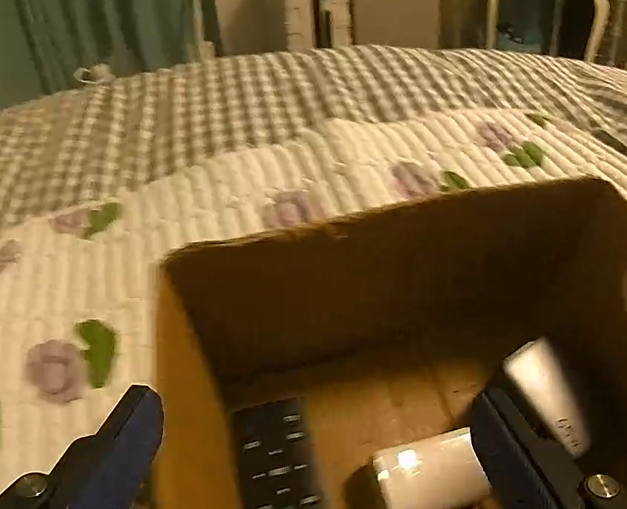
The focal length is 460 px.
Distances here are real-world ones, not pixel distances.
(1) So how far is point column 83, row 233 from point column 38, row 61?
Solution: 201.9 centimetres
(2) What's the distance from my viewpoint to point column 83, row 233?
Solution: 32.6 centimetres
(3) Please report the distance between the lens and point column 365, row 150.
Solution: 36.5 centimetres
